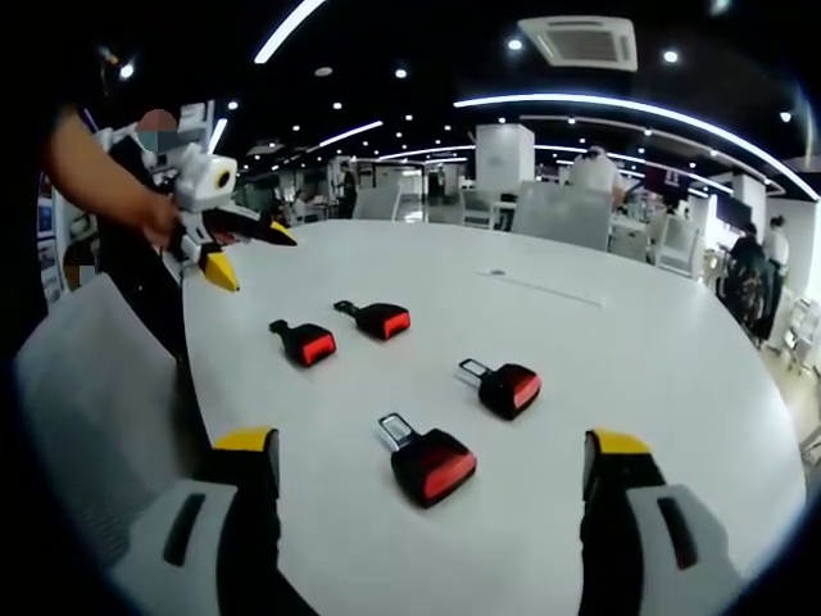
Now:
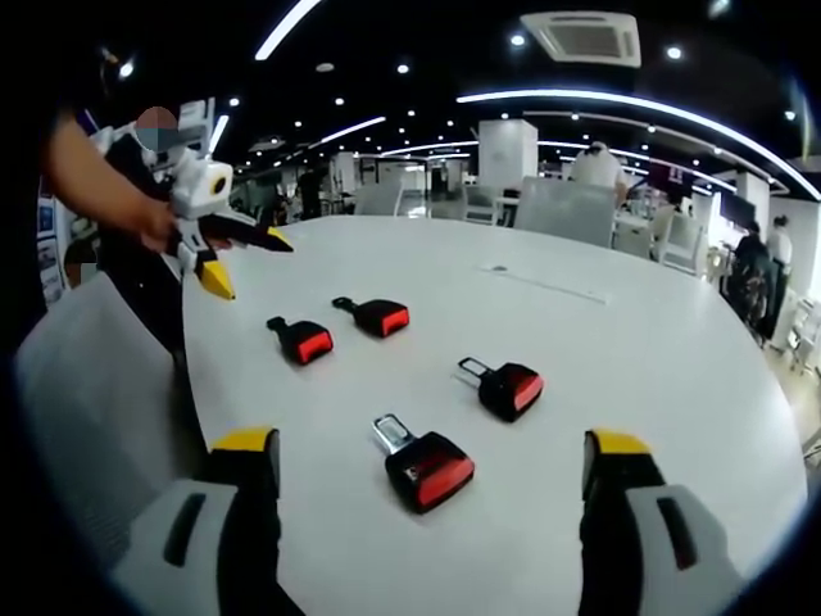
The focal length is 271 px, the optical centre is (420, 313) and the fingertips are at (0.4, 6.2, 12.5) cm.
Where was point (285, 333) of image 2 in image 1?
[288, 335]
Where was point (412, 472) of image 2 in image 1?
[416, 468]
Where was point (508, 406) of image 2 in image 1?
[508, 404]
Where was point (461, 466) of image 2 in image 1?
[464, 461]
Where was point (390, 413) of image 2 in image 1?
[394, 412]
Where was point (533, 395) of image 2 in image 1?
[531, 394]
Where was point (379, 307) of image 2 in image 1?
[380, 310]
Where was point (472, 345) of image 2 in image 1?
[472, 347]
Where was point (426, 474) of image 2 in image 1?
[430, 469]
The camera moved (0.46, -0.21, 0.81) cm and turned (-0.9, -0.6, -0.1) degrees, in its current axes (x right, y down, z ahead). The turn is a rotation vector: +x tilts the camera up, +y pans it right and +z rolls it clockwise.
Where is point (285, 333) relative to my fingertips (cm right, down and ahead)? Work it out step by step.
Same point in image 1: (288, 335)
Lens distortion: small
Corrected for the turn = (288, 335) rotated by (0.9, 0.6, 0.1) degrees = (292, 330)
Disparity in x = 292 - 285 = 7 px, too small to triangulate
Estimated depth: about 31.0 cm
Right of the camera: about -17.0 cm
Down from the camera: about 2.4 cm
From the fingertips = (right, down, depth) - fingertips = (-17.0, 2.4, 31.0) - (0.4, 6.2, 12.5) = (-17.4, -3.8, 18.5) cm
Would the fingertips close on that exact spot? no
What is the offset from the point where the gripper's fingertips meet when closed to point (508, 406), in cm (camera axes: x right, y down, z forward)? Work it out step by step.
Same point in image 1: (508, 404)
Lens distortion: small
Corrected for the turn = (508, 404) rotated by (0.9, 0.6, 0.1) degrees = (511, 400)
Disparity in y = 400 - 406 = -6 px, too small to triangulate
Estimated depth: about 21.1 cm
Right of the camera: about 7.4 cm
Down from the camera: about 7.8 cm
From the fingertips = (right, down, depth) - fingertips = (7.4, 7.8, 21.1) - (0.4, 6.2, 12.5) = (7.0, 1.6, 8.6) cm
Would the fingertips close on that exact spot? no
